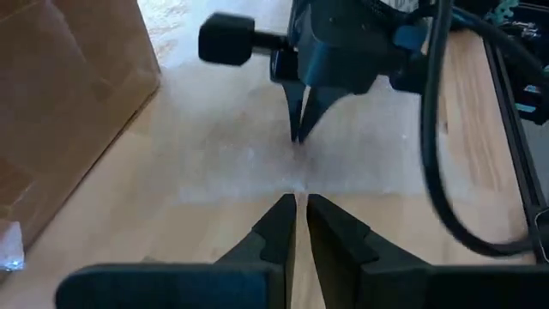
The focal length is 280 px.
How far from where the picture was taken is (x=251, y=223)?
0.231 metres

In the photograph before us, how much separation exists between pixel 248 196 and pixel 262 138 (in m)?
0.068

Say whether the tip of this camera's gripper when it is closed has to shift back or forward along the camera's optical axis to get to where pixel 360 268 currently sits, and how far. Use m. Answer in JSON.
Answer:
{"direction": "back", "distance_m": 0.053}

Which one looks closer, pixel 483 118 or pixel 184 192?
pixel 184 192

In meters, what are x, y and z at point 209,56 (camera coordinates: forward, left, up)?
(0.227, 0.055, 0.082)

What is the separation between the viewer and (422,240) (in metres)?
0.228

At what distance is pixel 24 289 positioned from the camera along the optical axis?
194 mm

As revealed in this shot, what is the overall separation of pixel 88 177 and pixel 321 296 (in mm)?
225

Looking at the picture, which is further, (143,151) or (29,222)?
(143,151)

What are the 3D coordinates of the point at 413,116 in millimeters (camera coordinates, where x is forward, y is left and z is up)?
(315, -156, 46)

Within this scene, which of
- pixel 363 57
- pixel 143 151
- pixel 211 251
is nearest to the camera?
pixel 363 57

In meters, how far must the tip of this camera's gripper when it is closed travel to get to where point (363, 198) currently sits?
0.156

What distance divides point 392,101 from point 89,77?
0.312 meters

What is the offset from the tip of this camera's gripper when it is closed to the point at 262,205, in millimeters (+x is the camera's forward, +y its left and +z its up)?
(132, 23, -23)

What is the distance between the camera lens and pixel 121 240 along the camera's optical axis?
0.218 meters

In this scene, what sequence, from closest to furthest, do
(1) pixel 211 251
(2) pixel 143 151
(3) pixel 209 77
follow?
(1) pixel 211 251
(2) pixel 143 151
(3) pixel 209 77

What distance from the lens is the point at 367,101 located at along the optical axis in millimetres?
327

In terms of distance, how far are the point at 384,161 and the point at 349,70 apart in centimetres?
14.4

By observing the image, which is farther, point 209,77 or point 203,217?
point 209,77

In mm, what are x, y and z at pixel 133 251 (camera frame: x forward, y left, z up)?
(213, 111, -73)

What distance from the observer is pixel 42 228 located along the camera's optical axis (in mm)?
222

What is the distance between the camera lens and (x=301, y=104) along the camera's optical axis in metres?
0.251

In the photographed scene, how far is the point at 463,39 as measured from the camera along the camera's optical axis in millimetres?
422

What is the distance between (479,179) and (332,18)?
0.223 metres

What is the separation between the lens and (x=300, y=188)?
0.827 feet

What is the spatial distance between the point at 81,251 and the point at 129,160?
0.087 m

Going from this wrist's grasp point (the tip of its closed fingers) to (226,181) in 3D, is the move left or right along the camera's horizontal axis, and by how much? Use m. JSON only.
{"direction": "left", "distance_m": 0.057}
